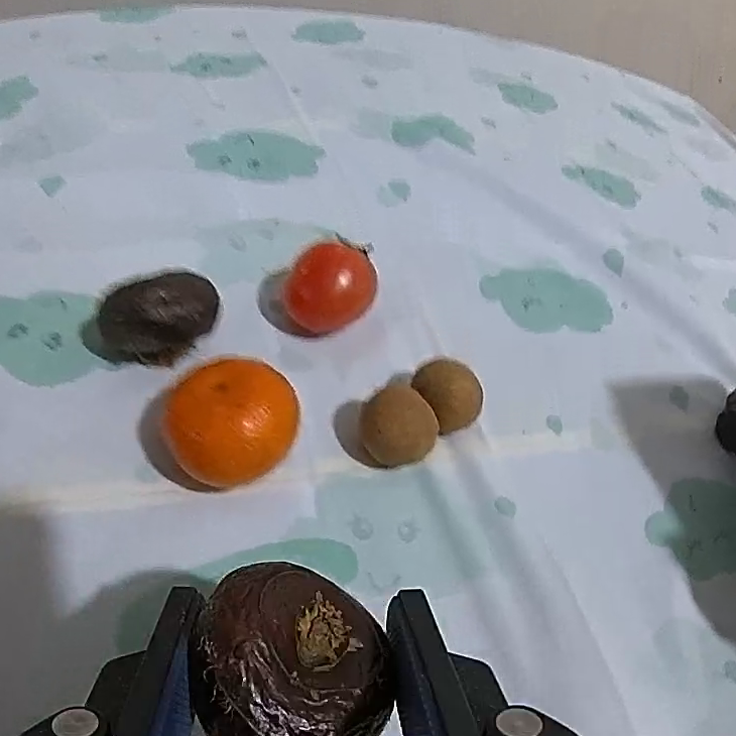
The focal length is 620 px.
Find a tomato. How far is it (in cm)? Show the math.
Pixel: (333, 279)
Endpoints: (284, 308), (371, 264)
Apparent size = sqrt((371 - 284)^2 + (308 - 264)^2) = 97 px
Physical size: about 3.5 cm
Depth = focal length * physical size / apparent size = 620 * 3.5 / 97 = 22.4 cm
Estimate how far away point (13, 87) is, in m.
0.310
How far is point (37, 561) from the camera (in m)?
0.162
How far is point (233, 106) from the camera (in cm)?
31.7
